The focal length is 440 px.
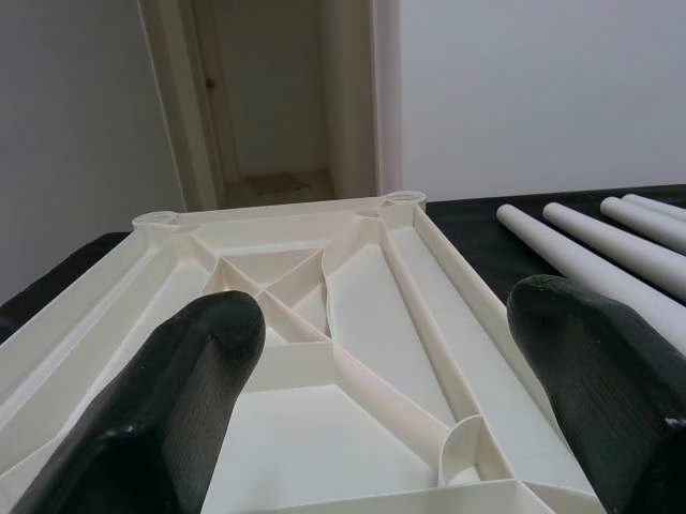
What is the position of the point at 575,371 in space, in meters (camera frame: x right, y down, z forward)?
(0.040, 0.020, 0.076)

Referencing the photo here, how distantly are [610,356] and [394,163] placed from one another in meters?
0.732

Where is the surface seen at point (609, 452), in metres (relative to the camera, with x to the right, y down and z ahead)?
(0.041, 0.031, 0.067)

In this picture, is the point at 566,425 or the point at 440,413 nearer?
the point at 566,425

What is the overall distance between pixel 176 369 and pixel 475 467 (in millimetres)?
178

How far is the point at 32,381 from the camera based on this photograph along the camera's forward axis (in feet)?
0.837

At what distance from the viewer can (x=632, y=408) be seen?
0.062 m

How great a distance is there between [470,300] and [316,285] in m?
0.130

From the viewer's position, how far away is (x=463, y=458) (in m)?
0.200

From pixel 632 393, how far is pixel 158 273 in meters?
0.411

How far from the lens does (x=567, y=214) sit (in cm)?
51.2

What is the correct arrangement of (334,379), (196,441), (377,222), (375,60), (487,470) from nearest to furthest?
1. (196,441)
2. (487,470)
3. (334,379)
4. (377,222)
5. (375,60)

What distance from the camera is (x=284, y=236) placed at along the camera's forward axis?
19.03 inches

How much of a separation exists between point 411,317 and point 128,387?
0.924 ft

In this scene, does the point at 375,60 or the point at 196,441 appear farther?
the point at 375,60

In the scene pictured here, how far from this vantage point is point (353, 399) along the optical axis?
9.89 inches

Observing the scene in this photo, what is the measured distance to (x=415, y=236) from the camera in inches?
19.26

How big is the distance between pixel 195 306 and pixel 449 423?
186 mm

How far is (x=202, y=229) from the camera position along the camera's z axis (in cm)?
46.7

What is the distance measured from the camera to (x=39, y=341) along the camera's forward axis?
0.281 m

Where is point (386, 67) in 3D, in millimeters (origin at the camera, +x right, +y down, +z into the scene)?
(67, -317, 738)

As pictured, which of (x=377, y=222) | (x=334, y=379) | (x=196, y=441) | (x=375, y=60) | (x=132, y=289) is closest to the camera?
(x=196, y=441)
